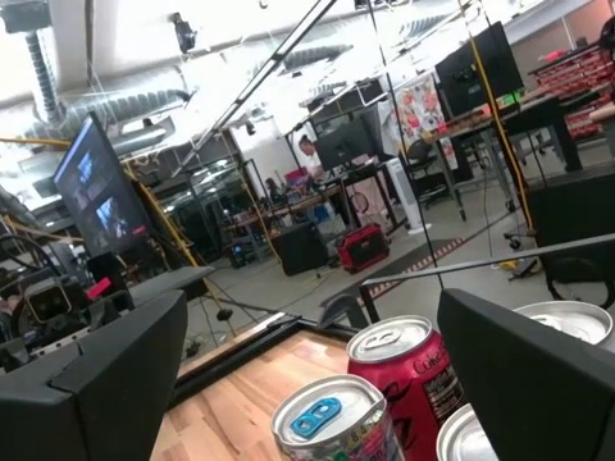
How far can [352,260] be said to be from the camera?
4.241 metres

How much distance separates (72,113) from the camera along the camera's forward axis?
4247 millimetres

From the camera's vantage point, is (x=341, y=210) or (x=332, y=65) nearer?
(x=341, y=210)

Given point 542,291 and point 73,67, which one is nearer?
point 542,291

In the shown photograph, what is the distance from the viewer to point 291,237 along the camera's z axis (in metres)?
4.753

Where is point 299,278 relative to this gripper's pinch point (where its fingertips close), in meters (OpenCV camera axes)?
(-0.104, 0.516, 4.524)

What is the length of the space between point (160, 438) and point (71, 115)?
179.71 inches

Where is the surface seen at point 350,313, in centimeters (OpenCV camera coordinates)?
(7.8, 15.4, 78.0)

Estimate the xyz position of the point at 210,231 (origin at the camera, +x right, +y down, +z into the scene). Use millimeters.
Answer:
(-1265, 9, 5336)

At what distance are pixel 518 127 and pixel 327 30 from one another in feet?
11.045

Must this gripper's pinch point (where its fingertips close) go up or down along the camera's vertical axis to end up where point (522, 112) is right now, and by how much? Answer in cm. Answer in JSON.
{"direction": "up", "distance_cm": 70.7}

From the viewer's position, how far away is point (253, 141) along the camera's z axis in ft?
17.451

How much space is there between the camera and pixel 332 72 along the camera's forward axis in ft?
17.206

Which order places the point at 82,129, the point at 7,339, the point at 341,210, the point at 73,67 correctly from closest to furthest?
1. the point at 7,339
2. the point at 82,129
3. the point at 73,67
4. the point at 341,210

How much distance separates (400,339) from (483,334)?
16.0cm

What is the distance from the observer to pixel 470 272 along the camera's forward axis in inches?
122.23

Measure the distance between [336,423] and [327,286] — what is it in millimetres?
3926

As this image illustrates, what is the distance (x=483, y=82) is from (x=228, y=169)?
3595mm

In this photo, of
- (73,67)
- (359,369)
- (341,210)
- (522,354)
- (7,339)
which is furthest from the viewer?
(341,210)

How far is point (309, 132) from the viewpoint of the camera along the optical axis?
5.252 m

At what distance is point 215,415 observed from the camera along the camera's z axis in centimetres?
61.8

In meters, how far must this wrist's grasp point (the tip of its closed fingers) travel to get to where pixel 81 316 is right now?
0.538

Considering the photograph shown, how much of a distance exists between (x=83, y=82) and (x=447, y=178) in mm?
3912

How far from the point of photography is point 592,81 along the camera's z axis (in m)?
2.714

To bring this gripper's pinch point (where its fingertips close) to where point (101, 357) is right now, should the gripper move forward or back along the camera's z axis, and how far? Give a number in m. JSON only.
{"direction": "back", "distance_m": 0.043}

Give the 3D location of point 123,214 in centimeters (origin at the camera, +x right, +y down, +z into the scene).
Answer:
(-51.9, -4.5, 113.5)
